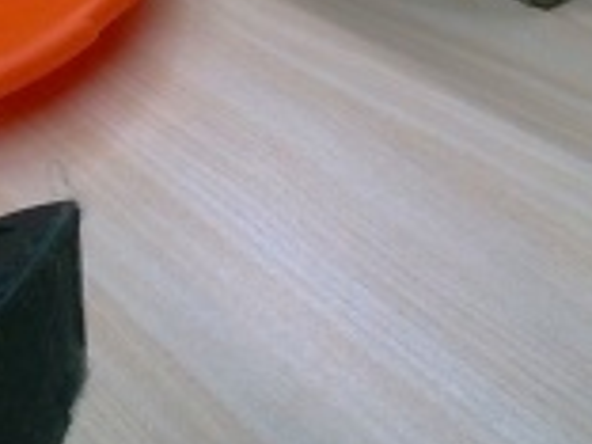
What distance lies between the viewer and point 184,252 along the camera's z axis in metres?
0.187

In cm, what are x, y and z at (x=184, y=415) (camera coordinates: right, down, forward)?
(-2.2, 3.8, 16.2)

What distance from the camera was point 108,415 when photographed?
16.3 centimetres

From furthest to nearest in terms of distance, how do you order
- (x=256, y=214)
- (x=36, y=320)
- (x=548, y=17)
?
(x=548, y=17) > (x=256, y=214) > (x=36, y=320)

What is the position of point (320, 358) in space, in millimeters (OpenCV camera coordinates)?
(5, 27, 168)

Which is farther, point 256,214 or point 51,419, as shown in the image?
point 256,214

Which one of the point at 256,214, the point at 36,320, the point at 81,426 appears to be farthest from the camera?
the point at 256,214

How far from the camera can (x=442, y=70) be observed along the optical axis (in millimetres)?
219

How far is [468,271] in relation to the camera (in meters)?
0.178

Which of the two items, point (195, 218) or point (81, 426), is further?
point (195, 218)

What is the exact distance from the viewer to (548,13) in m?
0.231

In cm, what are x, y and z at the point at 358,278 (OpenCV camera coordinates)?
(1.4, 1.2, 17.9)

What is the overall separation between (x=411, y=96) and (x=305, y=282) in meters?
0.064

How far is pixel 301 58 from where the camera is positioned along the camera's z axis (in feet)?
0.745

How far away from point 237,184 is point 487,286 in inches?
2.51

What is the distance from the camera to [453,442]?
154mm

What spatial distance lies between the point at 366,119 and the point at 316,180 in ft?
0.078

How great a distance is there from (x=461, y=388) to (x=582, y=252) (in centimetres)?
4.3

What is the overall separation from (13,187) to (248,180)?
0.059 meters

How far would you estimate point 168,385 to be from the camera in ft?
0.546

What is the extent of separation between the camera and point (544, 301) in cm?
17.2

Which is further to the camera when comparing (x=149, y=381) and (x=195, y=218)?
(x=195, y=218)
